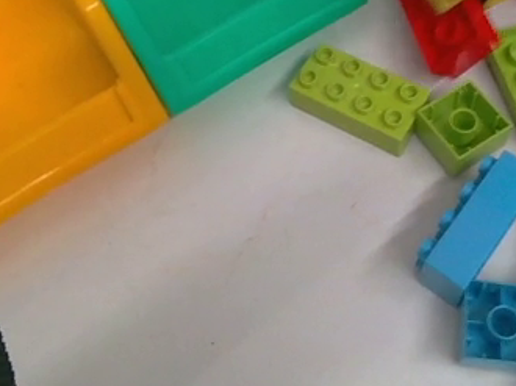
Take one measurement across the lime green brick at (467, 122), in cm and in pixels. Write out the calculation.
True size ≈ 3.6 cm
Edges: (432, 151), (492, 103)
Size in pixels = √((492 - 432)² + (151 - 103)²) = 77 px
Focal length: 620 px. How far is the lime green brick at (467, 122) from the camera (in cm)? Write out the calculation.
Depth = focal length × true size / size in pixels = 620 × 3.6 / 77 = 29.0 cm
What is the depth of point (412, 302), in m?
0.271
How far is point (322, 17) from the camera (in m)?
0.315
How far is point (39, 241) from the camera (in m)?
0.305
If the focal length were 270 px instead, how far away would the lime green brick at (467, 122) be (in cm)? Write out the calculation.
Depth = focal length × true size / size in pixels = 270 × 3.6 / 77 = 12.6 cm
